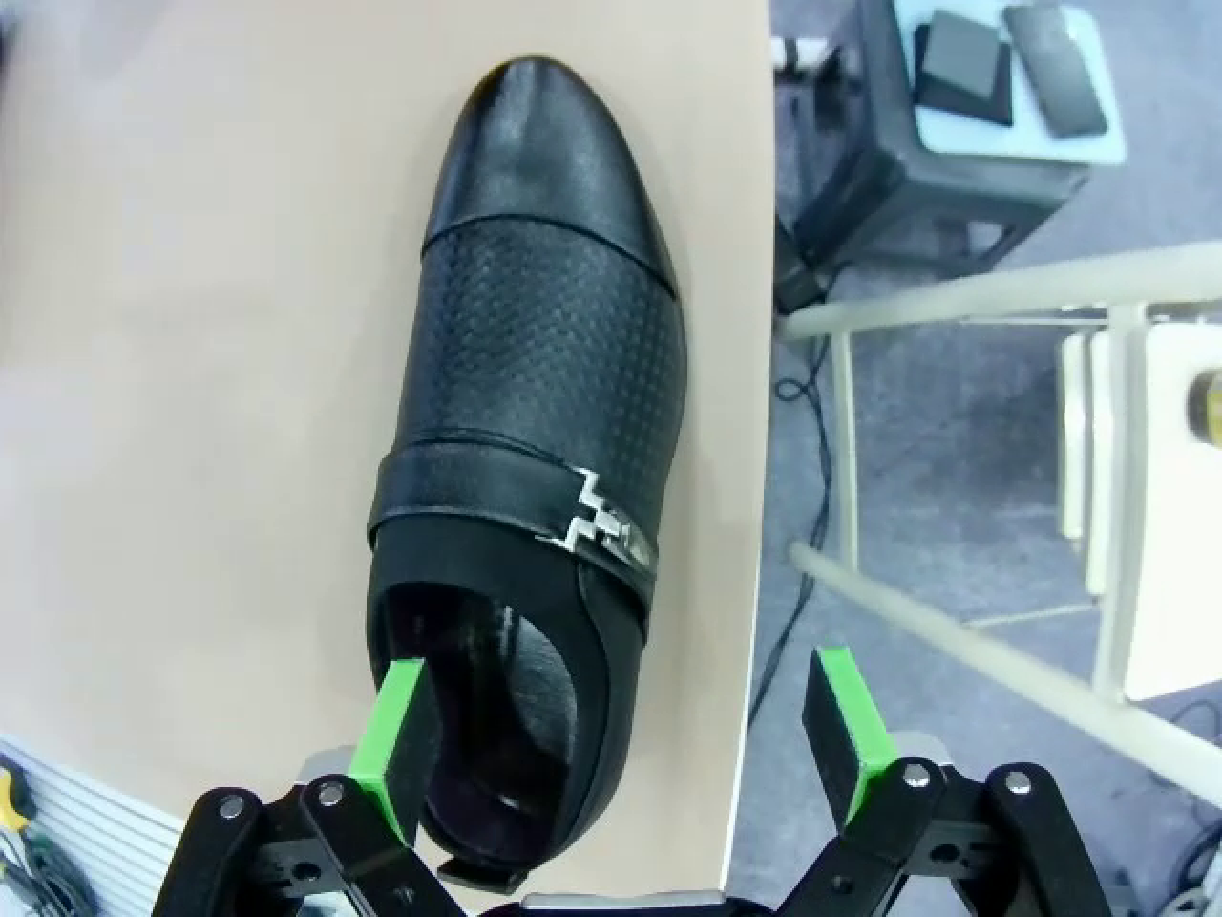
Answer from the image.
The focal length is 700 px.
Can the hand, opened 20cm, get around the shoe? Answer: Yes
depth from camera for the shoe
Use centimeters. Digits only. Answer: 18.9
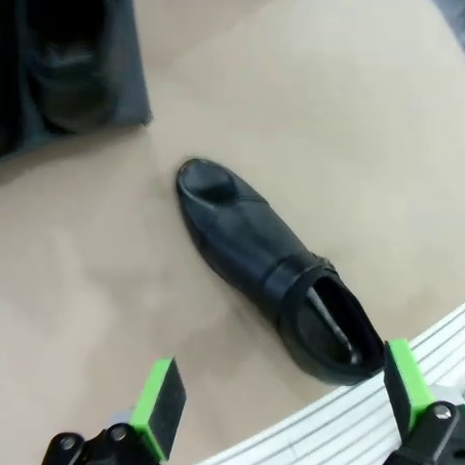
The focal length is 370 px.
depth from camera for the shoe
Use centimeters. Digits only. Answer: 31.3
